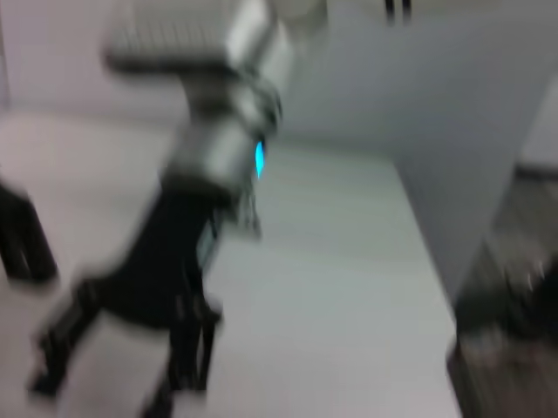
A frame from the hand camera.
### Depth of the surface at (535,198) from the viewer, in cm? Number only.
251.1

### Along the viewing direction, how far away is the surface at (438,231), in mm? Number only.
920

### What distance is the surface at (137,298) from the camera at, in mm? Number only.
309

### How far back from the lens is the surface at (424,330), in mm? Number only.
505

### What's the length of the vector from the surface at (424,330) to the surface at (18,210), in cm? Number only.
36.7

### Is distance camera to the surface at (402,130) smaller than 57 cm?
no

